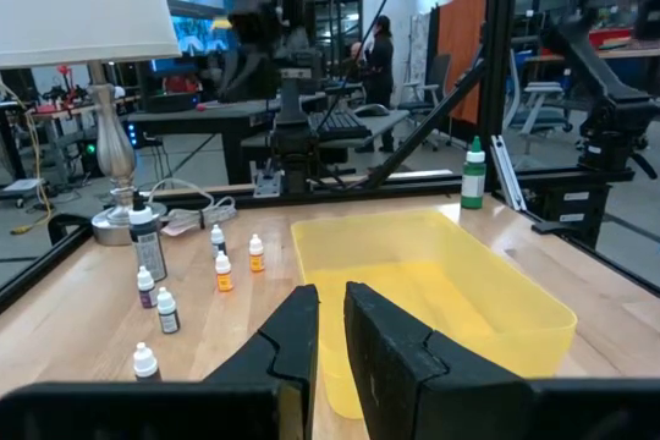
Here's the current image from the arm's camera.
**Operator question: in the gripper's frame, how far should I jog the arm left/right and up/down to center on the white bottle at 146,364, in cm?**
The gripper should go 12.9 cm to the left and 16.4 cm down.

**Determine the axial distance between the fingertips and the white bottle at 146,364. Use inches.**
6.6 in or so.

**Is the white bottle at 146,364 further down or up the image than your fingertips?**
The white bottle at 146,364 is further down in the image.

